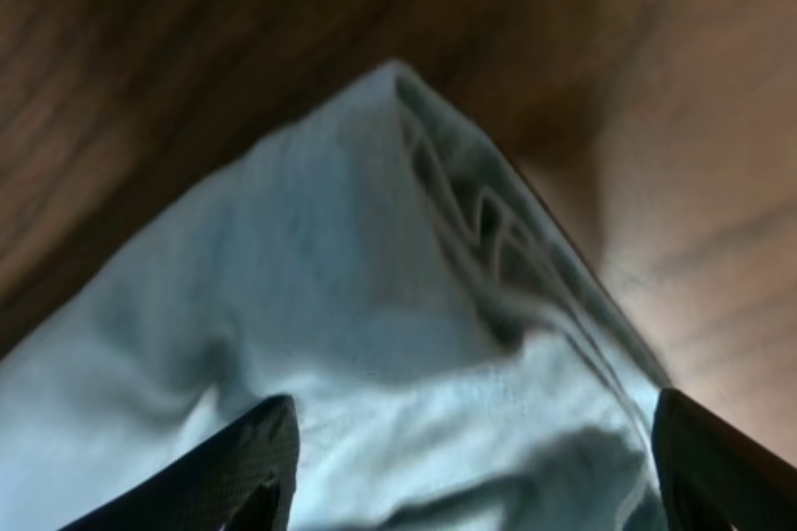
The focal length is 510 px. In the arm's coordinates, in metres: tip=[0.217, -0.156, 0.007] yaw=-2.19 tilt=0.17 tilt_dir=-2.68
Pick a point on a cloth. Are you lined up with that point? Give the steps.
Cloth: at (360, 281)
Spot straight below the gripper: (462, 386)
Gap right in the picture ≈ -0.019 m
Gap up in the picture ≈ 0.028 m
Picture right, in the arm's axes = (cos(yaw), sin(yaw)) = (cos(-2.19), sin(-2.19)) = (-0.580, -0.814)
Picture up, in the arm's axes = (-sin(yaw), cos(yaw)) = (0.814, -0.580)
Move = gap right × picture right + gap up × picture up = -0.019 × (-0.580, -0.814) + 0.028 × (0.814, -0.580) = (0.034, -0.001) m
New position = tip + move = (0.217, -0.156) + (0.034, -0.001) = (0.251, -0.157) m
Distance to move = √(0.034² + (-0.001)²) = 0.034 m
Lined up (within 0.02 m)? 0.034 ≥ 0.02, so no
